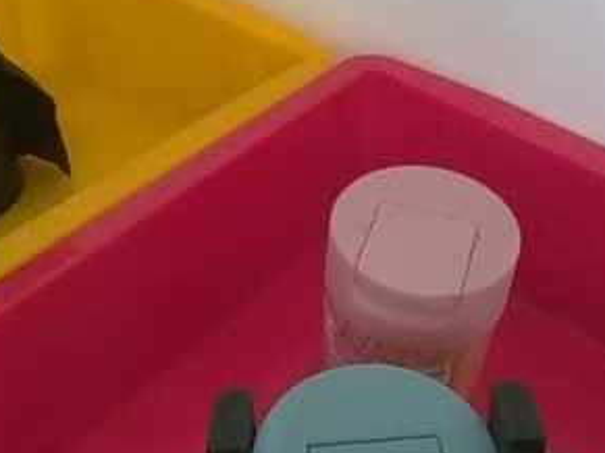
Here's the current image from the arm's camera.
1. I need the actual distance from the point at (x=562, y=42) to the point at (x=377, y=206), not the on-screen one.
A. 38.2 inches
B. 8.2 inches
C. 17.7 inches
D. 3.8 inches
D
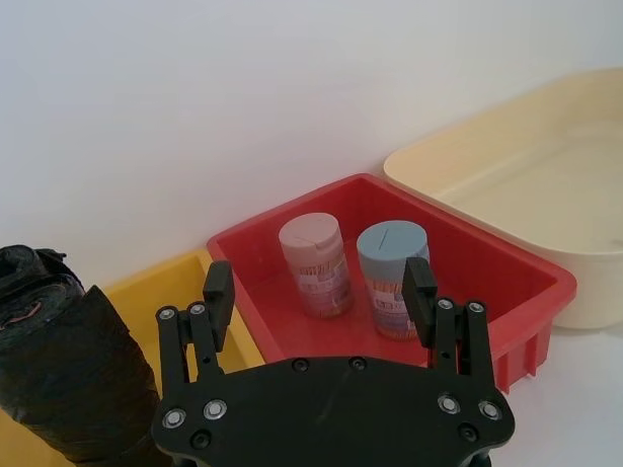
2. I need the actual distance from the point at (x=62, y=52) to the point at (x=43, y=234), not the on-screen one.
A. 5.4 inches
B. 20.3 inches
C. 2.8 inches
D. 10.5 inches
A
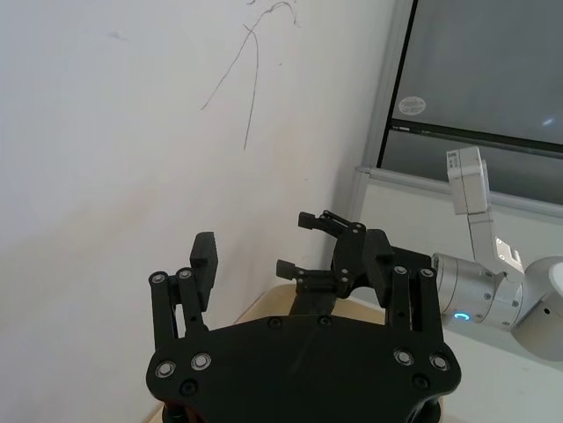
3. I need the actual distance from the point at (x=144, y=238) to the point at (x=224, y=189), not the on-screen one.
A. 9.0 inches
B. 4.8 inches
B
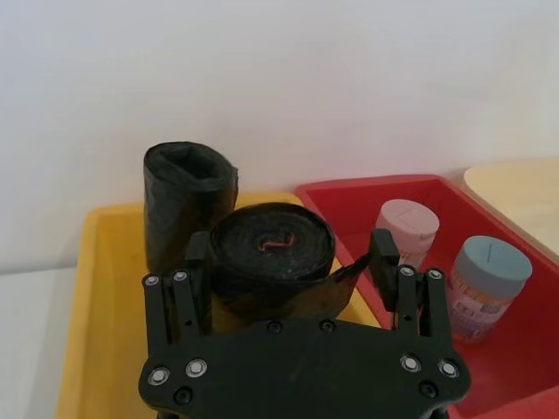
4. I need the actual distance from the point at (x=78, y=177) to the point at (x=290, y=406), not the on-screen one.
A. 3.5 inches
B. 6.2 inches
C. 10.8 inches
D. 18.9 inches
C
